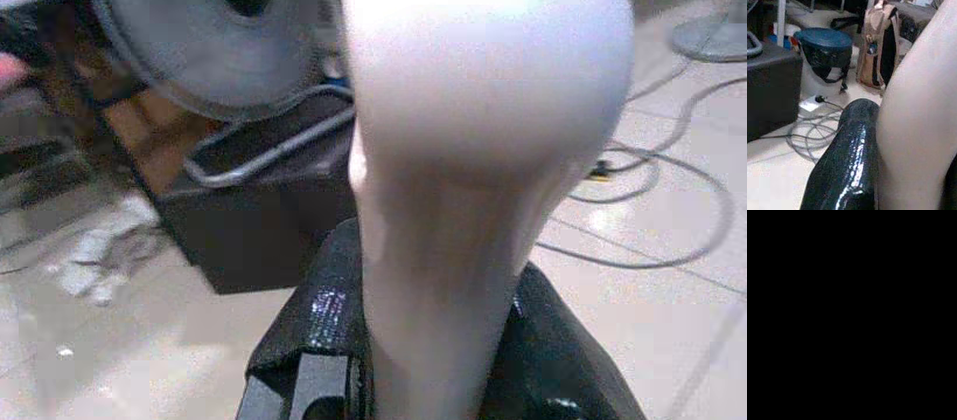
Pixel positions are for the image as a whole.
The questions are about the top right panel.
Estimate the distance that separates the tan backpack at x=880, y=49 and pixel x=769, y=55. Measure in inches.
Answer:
approx. 23.0 inches
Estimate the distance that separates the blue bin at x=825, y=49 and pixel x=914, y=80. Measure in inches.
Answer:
approx. 44.7 inches
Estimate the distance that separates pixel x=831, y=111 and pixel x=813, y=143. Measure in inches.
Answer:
approx. 8.5 inches
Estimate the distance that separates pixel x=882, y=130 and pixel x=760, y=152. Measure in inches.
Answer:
approx. 39.0 inches
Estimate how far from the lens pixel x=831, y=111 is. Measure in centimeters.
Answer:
approx. 125.0 centimeters
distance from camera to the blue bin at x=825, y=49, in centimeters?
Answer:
approx. 116.9 centimeters
